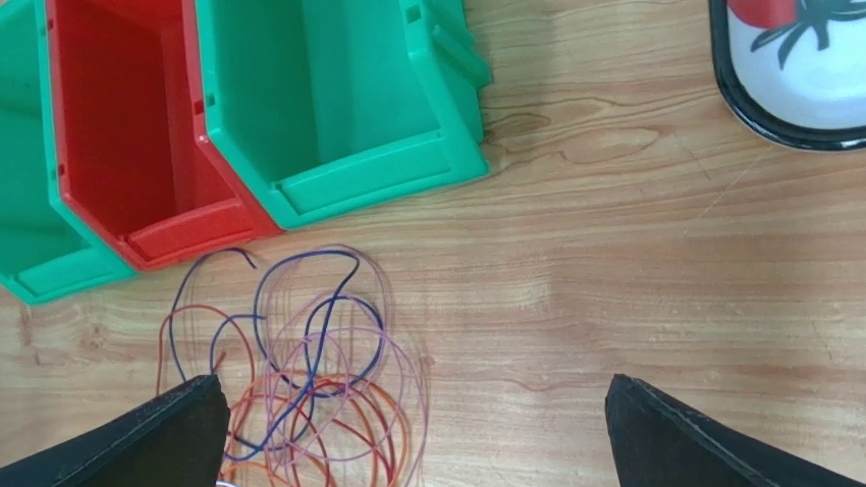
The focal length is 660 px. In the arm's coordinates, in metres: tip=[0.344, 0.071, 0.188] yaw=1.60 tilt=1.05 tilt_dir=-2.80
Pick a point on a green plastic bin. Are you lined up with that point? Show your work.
Green plastic bin: at (24, 239)
Where the gripper would land if it went straight down: (600, 377)
Offset right in the image ≈ -0.393 m
Offset up in the image ≈ 0.099 m
Image right, in the arm's axes = (cos(yaw), sin(yaw)) = (cos(1.60), sin(1.60)) = (-0.029, 1.000)
Image up, in the arm's axes = (-sin(yaw), cos(yaw)) = (-1.000, -0.029)
Move = offset right × image right + offset up × image up = -0.393 × (-0.029, 1.000) + 0.099 × (-1.000, -0.029) = (-0.088, -0.396) m
New position = tip + move = (0.344, 0.071) + (-0.088, -0.396) = (0.256, -0.325) m
Length of the move = √((-0.088)² + (-0.396)²) = 0.406 m
Lined up (within 0.02 m)? 0.406 ≥ 0.02, so no
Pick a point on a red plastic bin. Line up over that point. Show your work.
Red plastic bin: at (152, 188)
Where the gripper would land if it went straight down: (600, 377)
Offset right in the image ≈ -0.276 m
Offset up in the image ≈ 0.122 m
Image right, in the arm's axes = (cos(yaw), sin(yaw)) = (cos(1.60), sin(1.60)) = (-0.029, 1.000)
Image up, in the arm's axes = (-sin(yaw), cos(yaw)) = (-1.000, -0.029)
Move = offset right × image right + offset up × image up = -0.276 × (-0.029, 1.000) + 0.122 × (-1.000, -0.029) = (-0.114, -0.280) m
New position = tip + move = (0.344, 0.071) + (-0.114, -0.280) = (0.230, -0.209) m
Length of the move = √((-0.114)² + (-0.280)²) = 0.302 m
Lined up before moving (within 0.02 m)? 0.302 ≥ 0.02, so no
